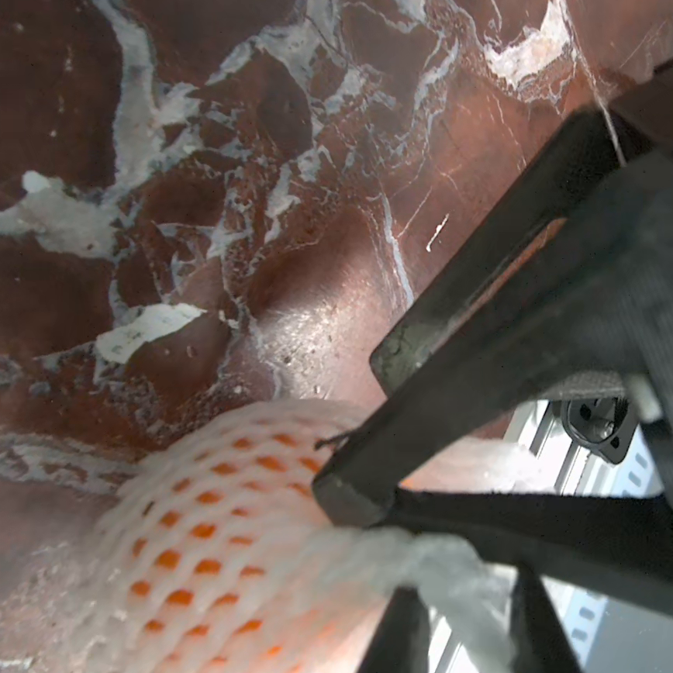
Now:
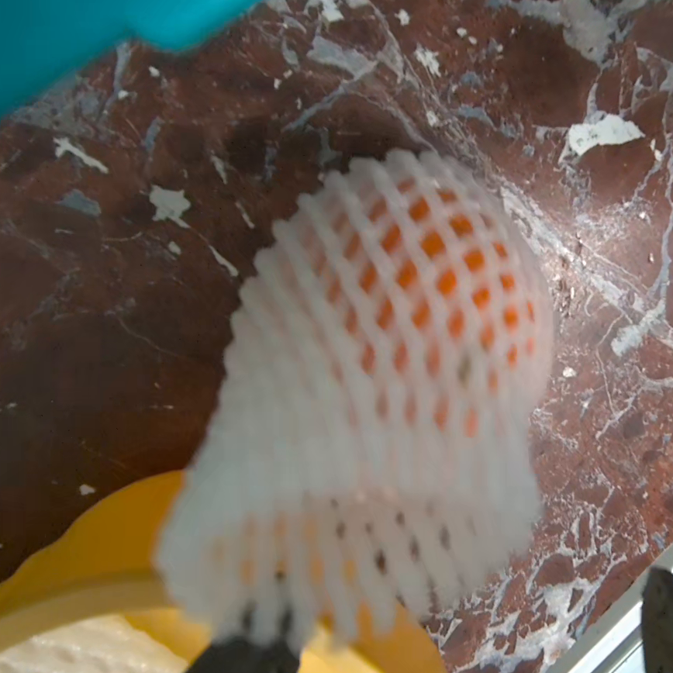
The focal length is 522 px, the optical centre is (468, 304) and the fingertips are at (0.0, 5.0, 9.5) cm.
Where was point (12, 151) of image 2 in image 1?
out of view
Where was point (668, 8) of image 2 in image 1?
[184, 172]
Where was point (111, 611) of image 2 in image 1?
out of view
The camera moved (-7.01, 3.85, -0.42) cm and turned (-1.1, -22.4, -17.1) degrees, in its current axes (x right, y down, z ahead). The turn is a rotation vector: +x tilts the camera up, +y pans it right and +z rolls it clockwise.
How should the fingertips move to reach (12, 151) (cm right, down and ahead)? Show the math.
Match in image 1: out of view, so can't triangulate
Depth by eye ≈ 12.9 cm
Right of the camera ≈ -11.3 cm
Down from the camera ≈ -3.5 cm
From the fingertips = (right, down, depth) - fingertips = (-11.3, -3.5, 12.9) - (0.0, 5.0, 9.5) = (-11.3, -8.5, 3.4) cm
Between the fingers? no
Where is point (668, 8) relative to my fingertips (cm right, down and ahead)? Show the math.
Match in image 1: (184, 172)
Lens distortion: small
Corrected for the turn = (184, 172) rotated by (1.1, 22.4, 17.1) degrees = (454, 134)
Shift in x = 454 - 668 = -214 px
Pixels from centre = 454 - 468 = -14 px
Depth = (focal length * move right - pixels from centre * move ahead) / shift = (522 * (-7.01) - (-14) * (-0.42)) / (-214) = (-3659.22 - 5.88) / (-214) = -3665.1 / (-214) = 17.1 cm
Right of the camera ≈ 6.6 cm
Down from the camera ≈ -9.1 cm
From the fingertips = (right, down, depth) - fingertips = (6.6, -9.1, 17.1) - (0.0, 5.0, 9.5) = (6.6, -14.1, 7.6) cm
Between the fingers? no
